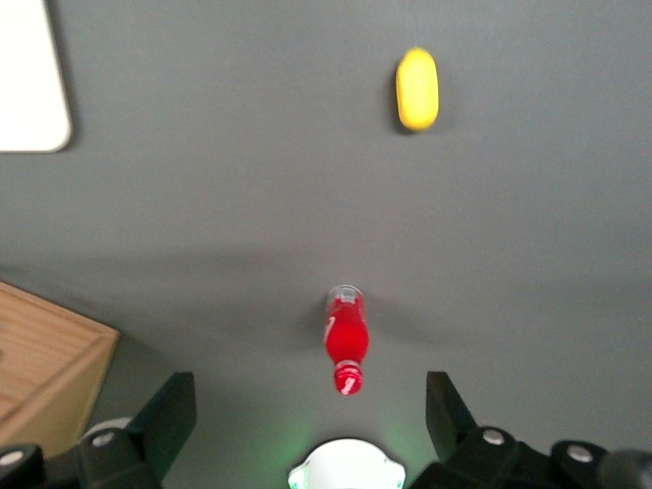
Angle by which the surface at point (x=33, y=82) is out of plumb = 90 deg
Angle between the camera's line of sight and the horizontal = 73 deg
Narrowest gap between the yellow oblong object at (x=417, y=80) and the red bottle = 210mm
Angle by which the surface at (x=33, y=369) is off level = 86 deg
